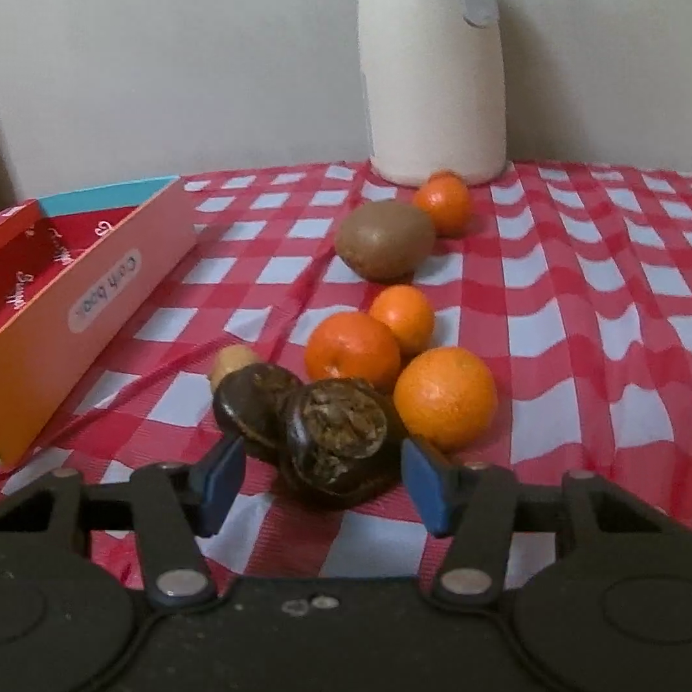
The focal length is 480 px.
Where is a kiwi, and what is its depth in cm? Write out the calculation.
Pixel: (385, 239)
Opposite edges: (353, 209), (419, 266)
Size in pixels = sqrt((419 - 353)**2 + (266 - 209)**2) = 87 px
Actual size ~ 5.2 cm
Depth = focal length * actual size / size in pixels = 480 * 5.2 / 87 = 28.7 cm
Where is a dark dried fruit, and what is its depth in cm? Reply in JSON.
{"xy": [338, 439], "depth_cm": 15.3}
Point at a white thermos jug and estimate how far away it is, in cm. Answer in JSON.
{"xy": [432, 54], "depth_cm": 32.9}
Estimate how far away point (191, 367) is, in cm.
24.5
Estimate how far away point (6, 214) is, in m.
0.600
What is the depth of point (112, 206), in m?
0.376
